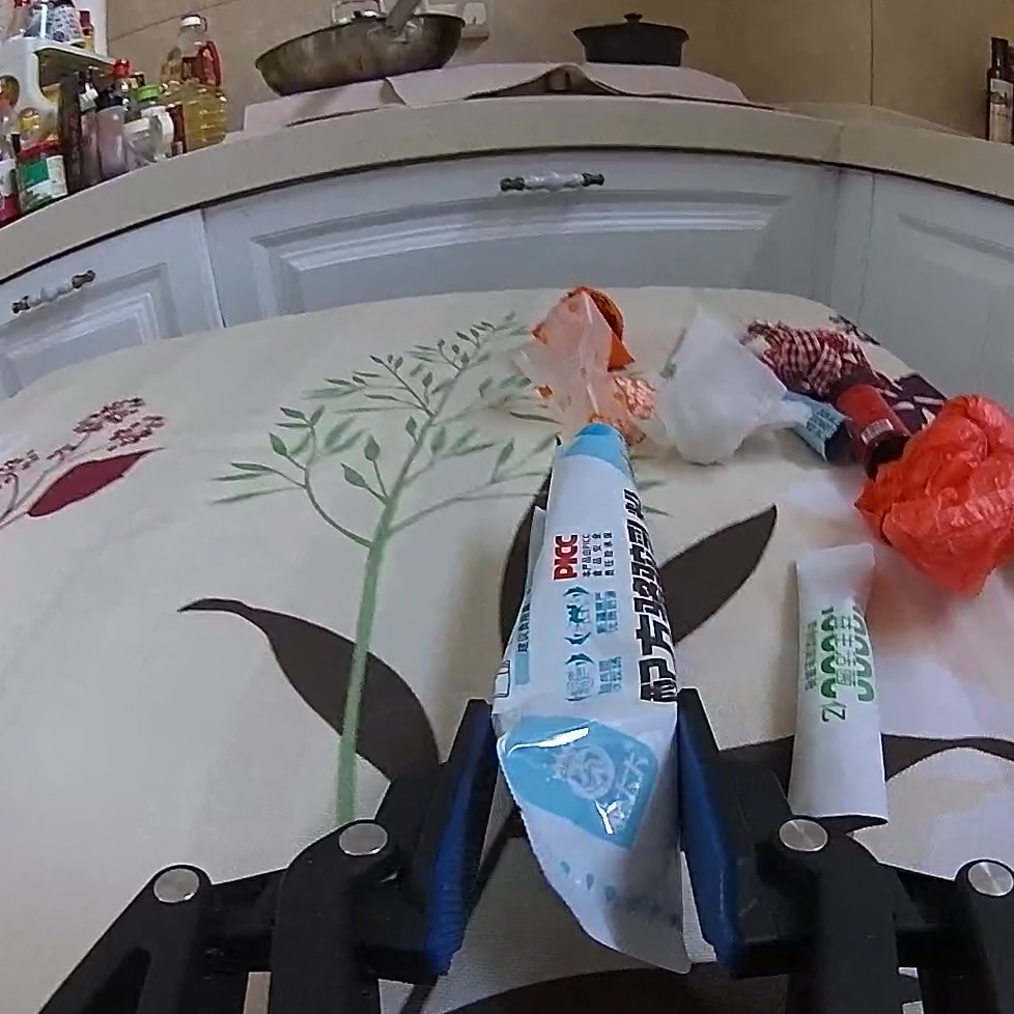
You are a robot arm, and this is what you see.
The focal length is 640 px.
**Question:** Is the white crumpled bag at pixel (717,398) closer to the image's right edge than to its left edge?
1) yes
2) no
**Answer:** 1)

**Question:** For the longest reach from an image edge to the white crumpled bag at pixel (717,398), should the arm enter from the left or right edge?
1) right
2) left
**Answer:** 2)

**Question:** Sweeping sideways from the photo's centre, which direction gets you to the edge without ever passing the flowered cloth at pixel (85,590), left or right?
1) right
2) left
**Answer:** 1)

